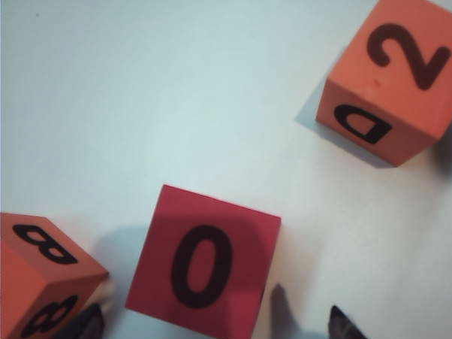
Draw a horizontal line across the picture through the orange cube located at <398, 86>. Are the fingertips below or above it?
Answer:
below
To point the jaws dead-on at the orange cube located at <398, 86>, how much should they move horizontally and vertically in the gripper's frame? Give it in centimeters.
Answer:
right by 7 cm, up by 5 cm
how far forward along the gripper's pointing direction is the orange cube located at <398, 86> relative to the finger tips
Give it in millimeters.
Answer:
around 74 mm
